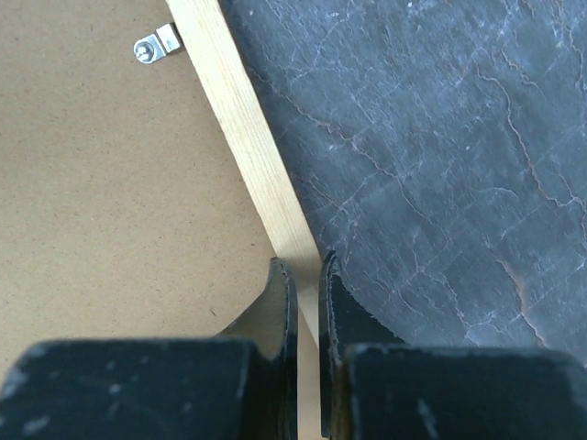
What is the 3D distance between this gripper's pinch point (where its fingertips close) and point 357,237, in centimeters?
2.7

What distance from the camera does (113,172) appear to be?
0.480ft

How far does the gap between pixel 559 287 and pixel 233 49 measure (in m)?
0.175

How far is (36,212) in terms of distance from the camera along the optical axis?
14.9 cm

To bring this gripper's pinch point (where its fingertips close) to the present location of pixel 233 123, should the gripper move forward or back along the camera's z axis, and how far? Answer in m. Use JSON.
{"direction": "back", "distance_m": 0.019}

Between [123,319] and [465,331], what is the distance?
0.151 meters

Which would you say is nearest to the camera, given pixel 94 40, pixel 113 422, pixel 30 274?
pixel 113 422

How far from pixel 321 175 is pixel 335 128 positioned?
19 mm

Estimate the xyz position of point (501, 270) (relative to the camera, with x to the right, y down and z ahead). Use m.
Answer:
(0.094, 0.023, 0.173)

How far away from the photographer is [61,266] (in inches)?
6.13

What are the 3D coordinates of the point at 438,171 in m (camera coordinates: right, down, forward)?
(0.059, -0.020, 0.158)

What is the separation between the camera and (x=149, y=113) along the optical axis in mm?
141

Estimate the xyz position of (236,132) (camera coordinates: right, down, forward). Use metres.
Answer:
(-0.018, -0.029, 0.131)

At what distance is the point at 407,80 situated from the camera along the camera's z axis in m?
0.147

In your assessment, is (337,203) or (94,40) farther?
(337,203)

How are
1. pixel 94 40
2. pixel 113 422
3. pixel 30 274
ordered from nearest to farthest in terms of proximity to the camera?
pixel 113 422 < pixel 94 40 < pixel 30 274

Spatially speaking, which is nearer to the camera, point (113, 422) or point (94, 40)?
point (113, 422)

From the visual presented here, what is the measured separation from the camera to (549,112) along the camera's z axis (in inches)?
6.02

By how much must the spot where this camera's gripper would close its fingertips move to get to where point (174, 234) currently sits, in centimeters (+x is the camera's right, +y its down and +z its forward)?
(-5.2, -1.2, 0.5)

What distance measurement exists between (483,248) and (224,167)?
116 millimetres

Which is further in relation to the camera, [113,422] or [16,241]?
[16,241]

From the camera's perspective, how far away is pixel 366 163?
0.511ft

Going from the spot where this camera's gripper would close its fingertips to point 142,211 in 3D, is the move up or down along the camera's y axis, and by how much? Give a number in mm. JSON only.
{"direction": "up", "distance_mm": 21}

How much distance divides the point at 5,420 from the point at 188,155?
121mm

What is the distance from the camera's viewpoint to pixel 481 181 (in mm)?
160

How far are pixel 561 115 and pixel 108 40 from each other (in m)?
0.171

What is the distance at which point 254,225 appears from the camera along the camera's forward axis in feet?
0.510
